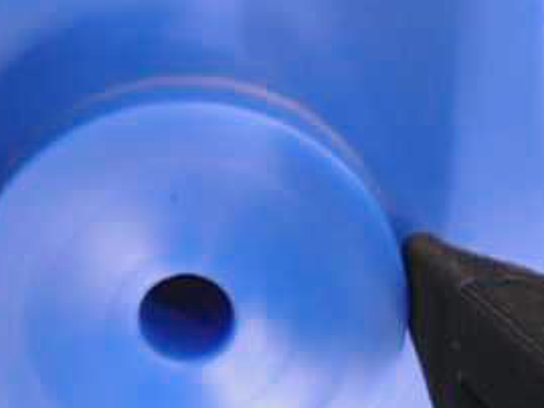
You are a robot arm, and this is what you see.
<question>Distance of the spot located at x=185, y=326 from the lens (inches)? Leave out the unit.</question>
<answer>6.8</answer>
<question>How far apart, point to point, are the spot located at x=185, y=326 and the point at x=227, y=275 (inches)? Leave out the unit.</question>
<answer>0.5</answer>
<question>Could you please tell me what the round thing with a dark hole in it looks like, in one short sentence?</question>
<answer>It looks like a smooth blue disc or the round end of a blue cylinder.</answer>
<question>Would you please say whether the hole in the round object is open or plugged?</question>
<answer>It appears open.</answer>
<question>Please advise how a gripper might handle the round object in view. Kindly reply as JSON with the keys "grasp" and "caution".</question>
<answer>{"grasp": "Close the fingers gently on opposite sides of the outer rim, keeping them centred.", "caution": "The surface looks smooth, so check that it isn't slipping before lifting."}</answer>
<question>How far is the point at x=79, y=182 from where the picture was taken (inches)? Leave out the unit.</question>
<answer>6.3</answer>
